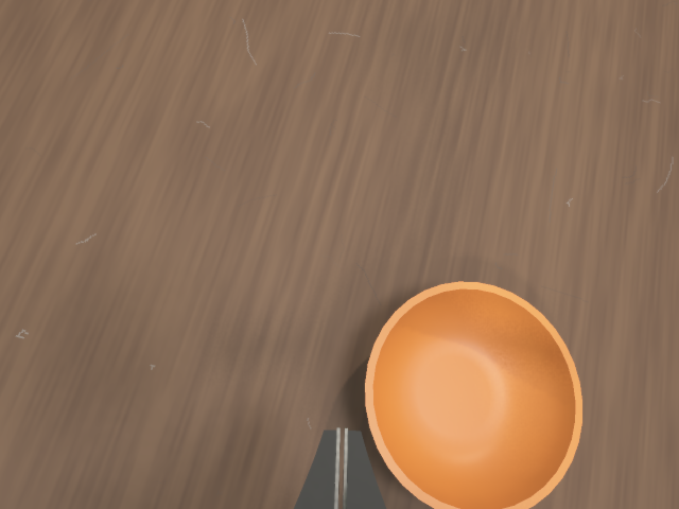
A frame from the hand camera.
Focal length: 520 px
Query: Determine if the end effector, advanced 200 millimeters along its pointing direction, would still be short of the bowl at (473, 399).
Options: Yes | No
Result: No
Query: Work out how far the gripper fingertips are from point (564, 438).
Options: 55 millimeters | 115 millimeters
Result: 115 millimeters
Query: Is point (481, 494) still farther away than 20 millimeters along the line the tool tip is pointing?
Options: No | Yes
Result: Yes
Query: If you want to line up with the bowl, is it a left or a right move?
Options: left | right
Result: right
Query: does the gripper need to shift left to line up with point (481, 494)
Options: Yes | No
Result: No
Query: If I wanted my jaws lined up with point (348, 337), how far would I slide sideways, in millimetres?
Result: 1 millimeter right.
